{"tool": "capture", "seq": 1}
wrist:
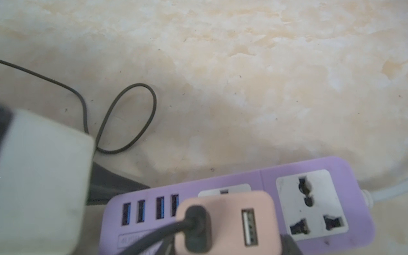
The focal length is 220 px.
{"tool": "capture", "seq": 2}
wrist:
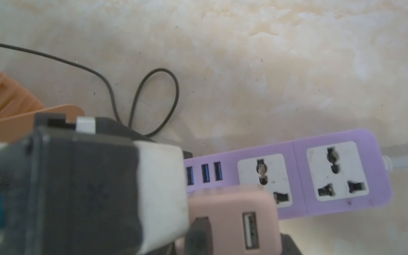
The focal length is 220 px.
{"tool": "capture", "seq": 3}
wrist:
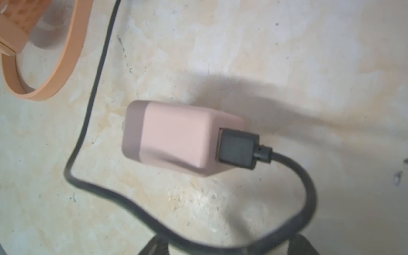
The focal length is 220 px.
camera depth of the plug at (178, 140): 8.4 centimetres
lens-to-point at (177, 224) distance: 13.2 centimetres
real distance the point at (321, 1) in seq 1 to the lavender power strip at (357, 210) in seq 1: 19.4 centimetres
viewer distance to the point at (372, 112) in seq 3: 8.0 centimetres
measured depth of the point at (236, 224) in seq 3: 11.2 centimetres
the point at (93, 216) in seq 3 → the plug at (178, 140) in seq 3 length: 13.0 centimetres
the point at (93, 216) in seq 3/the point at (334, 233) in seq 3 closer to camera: the point at (334, 233) in seq 3
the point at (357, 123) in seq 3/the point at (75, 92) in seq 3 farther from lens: the point at (75, 92) in seq 3
